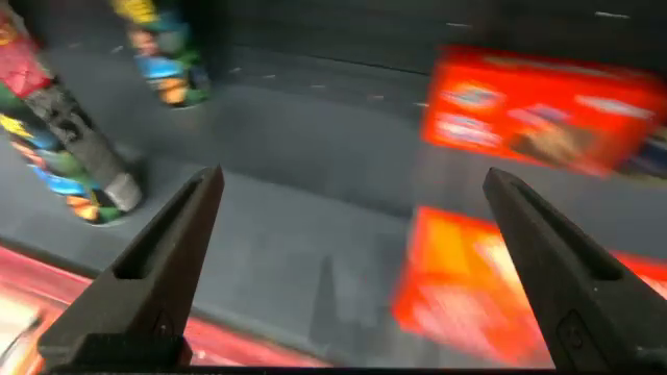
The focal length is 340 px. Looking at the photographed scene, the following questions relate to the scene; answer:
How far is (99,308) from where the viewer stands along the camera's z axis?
0.219 feet

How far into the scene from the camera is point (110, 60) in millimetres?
503

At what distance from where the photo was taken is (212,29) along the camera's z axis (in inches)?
17.21

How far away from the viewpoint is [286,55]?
1.403ft

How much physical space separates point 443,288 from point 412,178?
0.159 m

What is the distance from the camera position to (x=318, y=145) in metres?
0.385

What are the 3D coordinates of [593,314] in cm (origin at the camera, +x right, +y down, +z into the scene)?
(5.5, 2.7, 7.1)

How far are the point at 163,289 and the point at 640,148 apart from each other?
1.423 feet

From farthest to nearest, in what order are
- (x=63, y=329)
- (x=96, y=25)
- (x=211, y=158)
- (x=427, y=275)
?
(x=96, y=25) → (x=211, y=158) → (x=427, y=275) → (x=63, y=329)

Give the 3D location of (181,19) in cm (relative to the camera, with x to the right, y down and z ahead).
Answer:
(-16.6, -18.6, 37.4)

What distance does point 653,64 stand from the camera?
325 millimetres

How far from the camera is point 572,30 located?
32.3 cm

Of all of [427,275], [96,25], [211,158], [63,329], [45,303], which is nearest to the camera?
[63,329]

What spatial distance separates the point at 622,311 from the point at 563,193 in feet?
1.064

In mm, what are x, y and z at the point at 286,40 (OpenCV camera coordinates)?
(-56, -180, 415)

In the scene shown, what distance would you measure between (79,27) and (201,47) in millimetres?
205

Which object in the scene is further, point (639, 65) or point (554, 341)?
point (639, 65)

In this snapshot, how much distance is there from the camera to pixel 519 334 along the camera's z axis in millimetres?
216

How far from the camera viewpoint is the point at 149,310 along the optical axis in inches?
2.78

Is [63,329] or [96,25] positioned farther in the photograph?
[96,25]

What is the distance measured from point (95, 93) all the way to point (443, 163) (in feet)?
1.510

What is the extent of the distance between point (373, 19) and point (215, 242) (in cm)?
28.2
